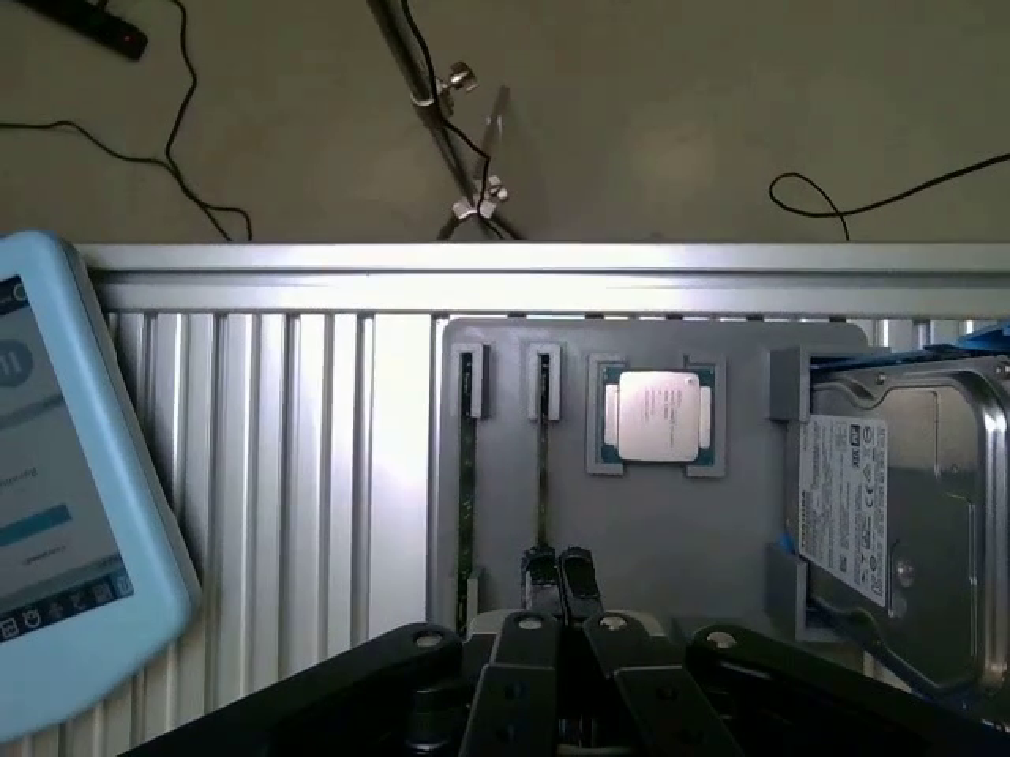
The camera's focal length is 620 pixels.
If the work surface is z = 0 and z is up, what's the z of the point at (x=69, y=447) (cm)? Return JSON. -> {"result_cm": 3.8}
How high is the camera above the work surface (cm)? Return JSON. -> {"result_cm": 31.5}
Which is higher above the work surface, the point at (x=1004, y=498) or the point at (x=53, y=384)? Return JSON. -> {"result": "point at (x=1004, y=498)"}
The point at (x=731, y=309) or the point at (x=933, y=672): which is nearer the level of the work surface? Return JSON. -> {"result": "point at (x=731, y=309)"}
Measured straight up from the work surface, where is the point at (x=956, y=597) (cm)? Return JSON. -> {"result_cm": 14.0}
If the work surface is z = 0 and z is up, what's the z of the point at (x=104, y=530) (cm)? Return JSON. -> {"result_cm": 3.6}
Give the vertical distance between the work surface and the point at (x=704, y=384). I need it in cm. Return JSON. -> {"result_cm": 1.9}
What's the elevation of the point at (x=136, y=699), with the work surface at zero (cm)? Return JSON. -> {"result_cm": 0.0}
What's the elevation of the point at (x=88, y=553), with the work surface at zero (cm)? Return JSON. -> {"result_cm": 3.5}
